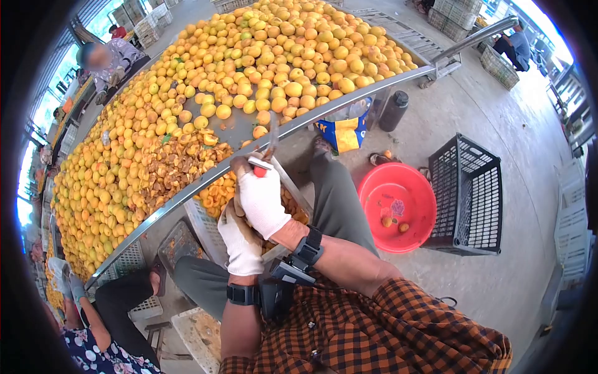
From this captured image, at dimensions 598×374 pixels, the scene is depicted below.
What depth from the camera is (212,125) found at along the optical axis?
508 millimetres

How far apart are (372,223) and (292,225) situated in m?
0.653

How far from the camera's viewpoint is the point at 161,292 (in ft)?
2.256

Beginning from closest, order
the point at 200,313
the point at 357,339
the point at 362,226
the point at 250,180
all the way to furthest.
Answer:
1. the point at 357,339
2. the point at 250,180
3. the point at 362,226
4. the point at 200,313

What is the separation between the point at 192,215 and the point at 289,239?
483 millimetres

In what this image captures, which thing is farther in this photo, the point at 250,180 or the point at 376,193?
the point at 376,193

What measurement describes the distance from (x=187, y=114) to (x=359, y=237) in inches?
24.67

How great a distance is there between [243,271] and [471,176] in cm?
126.3

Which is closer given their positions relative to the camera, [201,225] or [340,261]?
[340,261]

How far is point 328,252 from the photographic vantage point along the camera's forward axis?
0.848 feet

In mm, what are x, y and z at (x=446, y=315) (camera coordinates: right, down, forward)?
(145, 136, 128)

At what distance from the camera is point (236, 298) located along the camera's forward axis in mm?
254

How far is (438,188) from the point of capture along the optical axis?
0.782 metres

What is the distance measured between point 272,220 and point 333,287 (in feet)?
0.726

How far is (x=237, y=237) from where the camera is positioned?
275 mm

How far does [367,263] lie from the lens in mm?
254

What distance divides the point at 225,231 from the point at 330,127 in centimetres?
62.8

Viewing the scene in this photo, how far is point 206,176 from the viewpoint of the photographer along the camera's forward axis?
1.300 feet

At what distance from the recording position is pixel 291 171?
0.902 meters

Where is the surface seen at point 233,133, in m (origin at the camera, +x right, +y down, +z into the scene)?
(-0.216, -0.151, 0.493)

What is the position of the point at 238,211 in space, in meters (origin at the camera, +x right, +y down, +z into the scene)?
(-0.112, 0.038, 0.284)

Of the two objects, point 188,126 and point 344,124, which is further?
point 344,124

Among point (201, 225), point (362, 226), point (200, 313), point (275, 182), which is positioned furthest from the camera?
point (200, 313)
